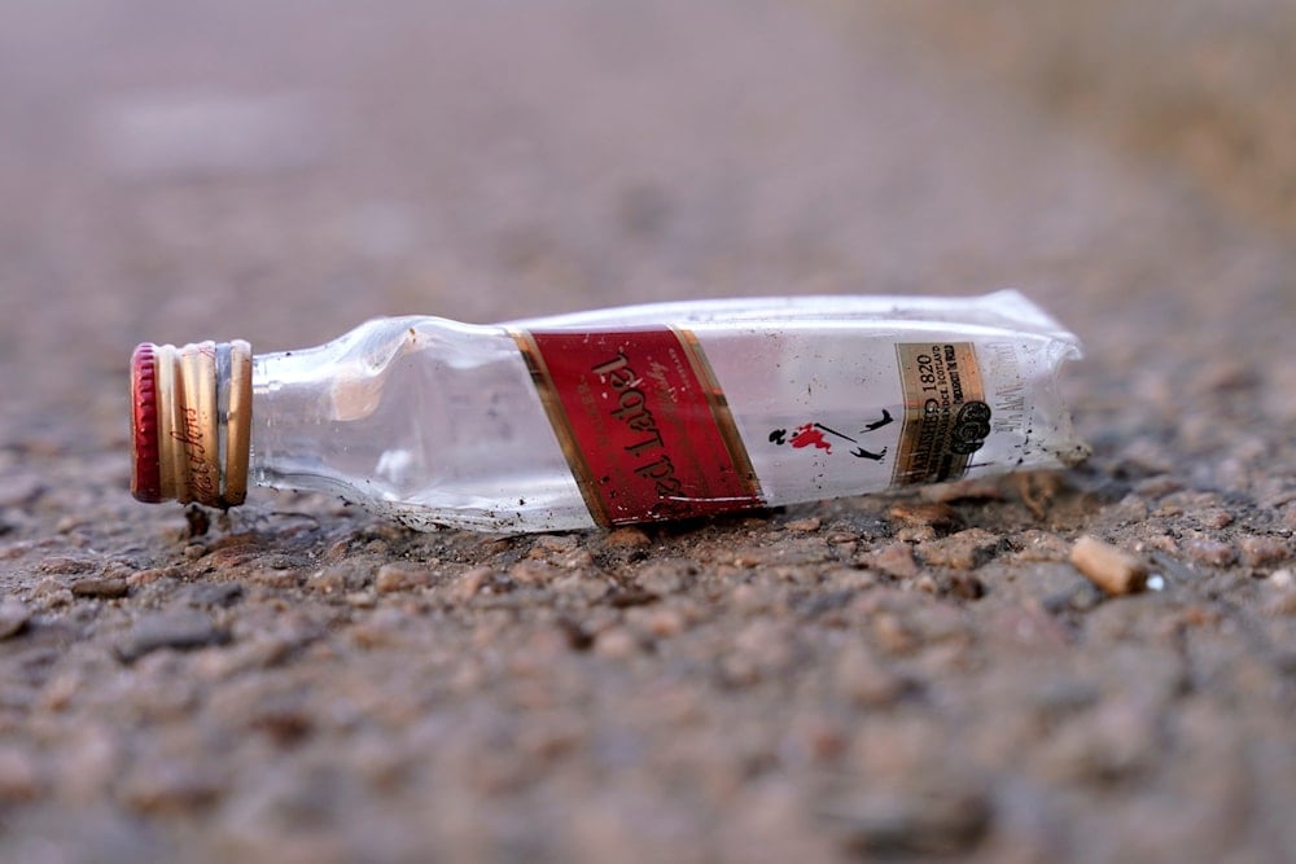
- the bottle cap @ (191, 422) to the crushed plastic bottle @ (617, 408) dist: 51 mm
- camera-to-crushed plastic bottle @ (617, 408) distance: 224 mm
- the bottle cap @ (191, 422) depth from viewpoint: 221 mm
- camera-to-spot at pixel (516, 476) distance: 229 mm
